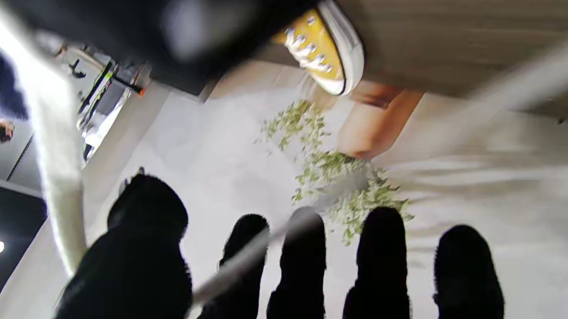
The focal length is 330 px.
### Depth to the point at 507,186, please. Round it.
12 inches

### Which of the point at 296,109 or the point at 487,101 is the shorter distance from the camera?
The point at 487,101

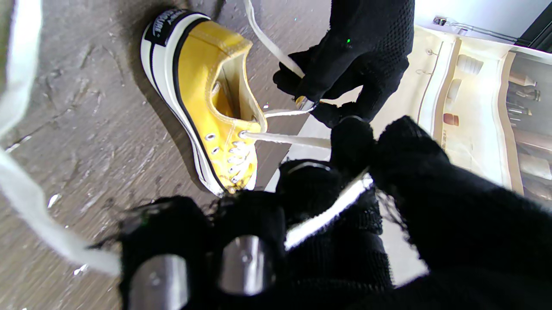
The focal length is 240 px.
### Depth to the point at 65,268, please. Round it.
6 inches

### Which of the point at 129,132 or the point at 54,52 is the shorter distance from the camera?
The point at 54,52

